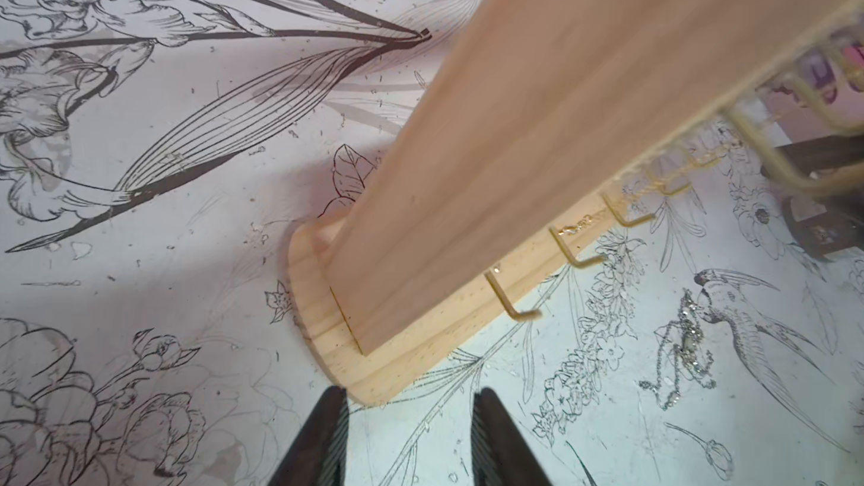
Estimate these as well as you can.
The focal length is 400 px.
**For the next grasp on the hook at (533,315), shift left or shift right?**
Right.

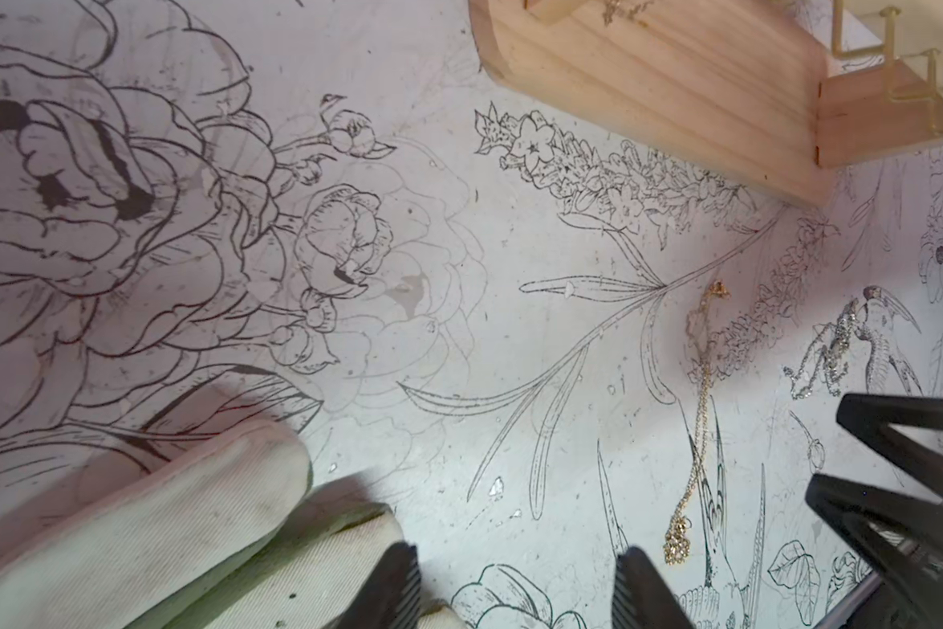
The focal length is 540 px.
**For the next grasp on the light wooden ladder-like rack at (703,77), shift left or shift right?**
Right.

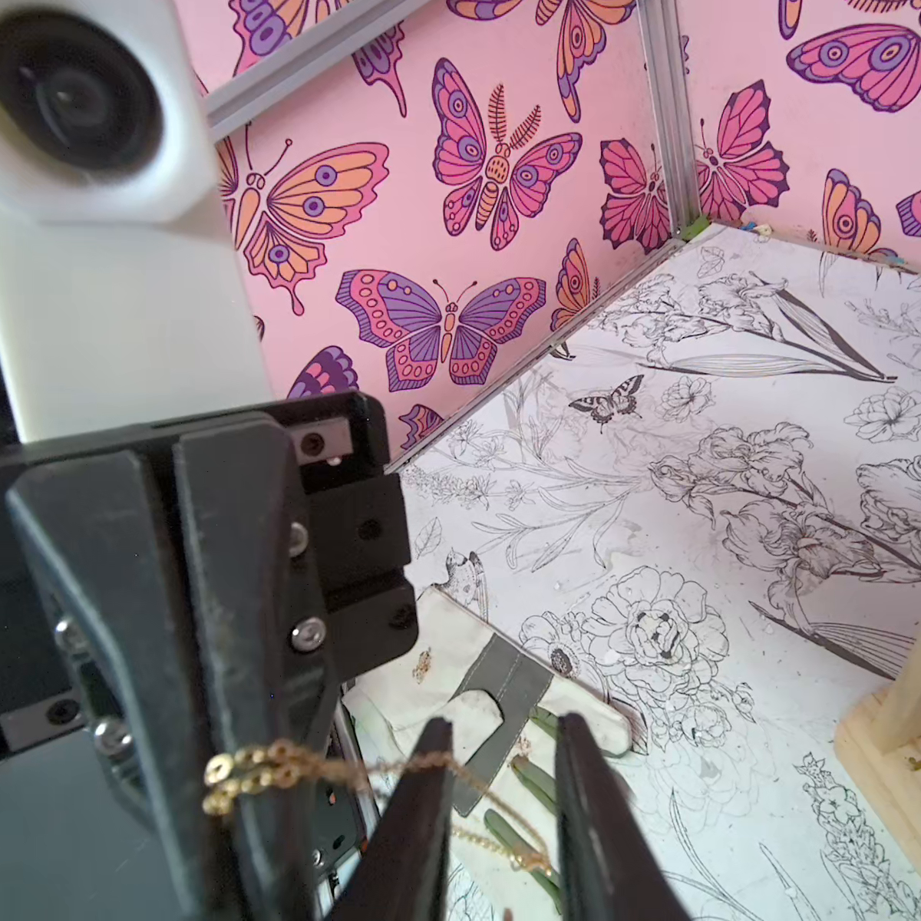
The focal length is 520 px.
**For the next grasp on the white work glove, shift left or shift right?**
Left.

